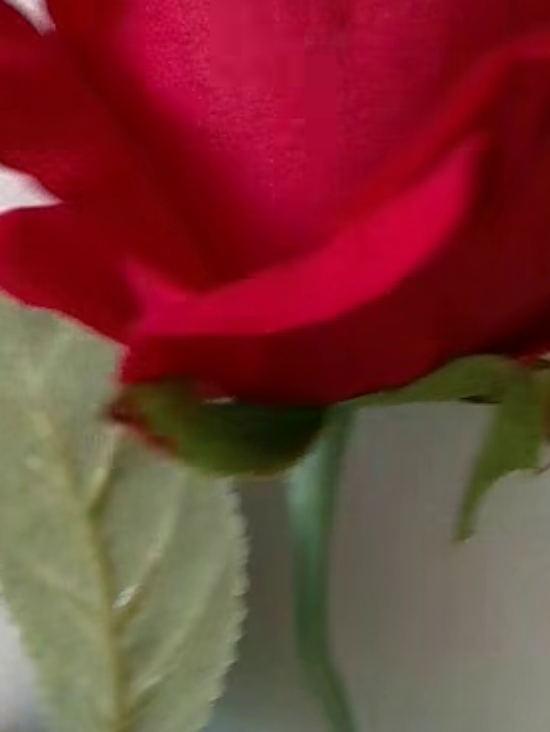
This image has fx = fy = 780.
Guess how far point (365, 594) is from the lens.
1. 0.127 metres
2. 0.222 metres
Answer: 1. 0.127 metres
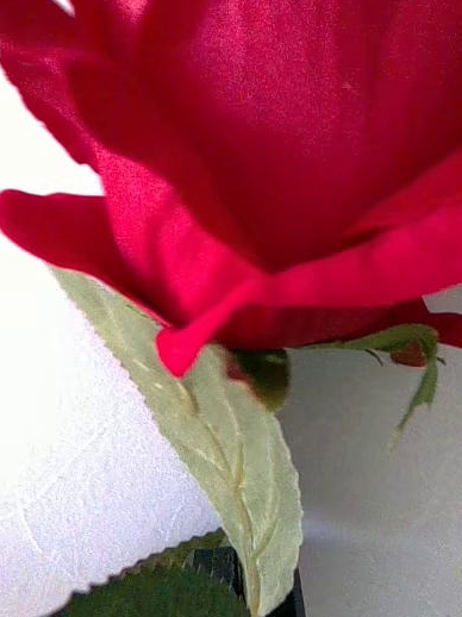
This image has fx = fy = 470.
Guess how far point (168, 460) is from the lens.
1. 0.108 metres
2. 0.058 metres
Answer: 1. 0.108 metres
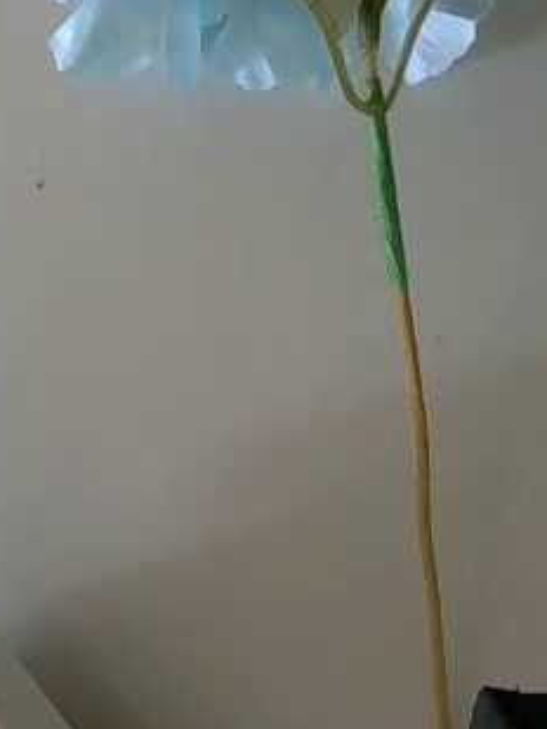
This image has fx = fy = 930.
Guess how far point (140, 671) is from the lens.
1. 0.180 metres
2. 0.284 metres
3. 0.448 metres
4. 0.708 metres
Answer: 2. 0.284 metres
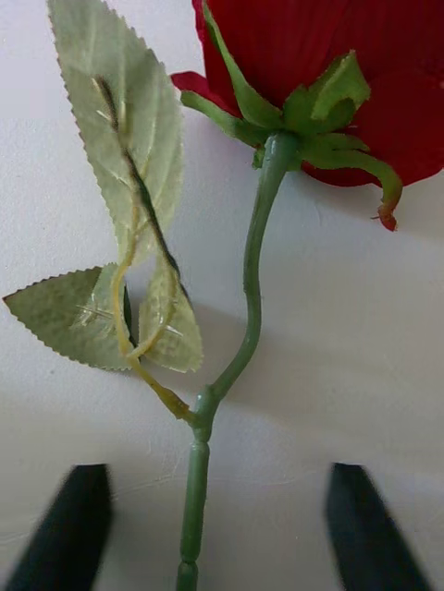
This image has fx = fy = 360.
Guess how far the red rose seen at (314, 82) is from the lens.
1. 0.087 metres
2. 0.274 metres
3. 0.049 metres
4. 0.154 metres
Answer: 1. 0.087 metres
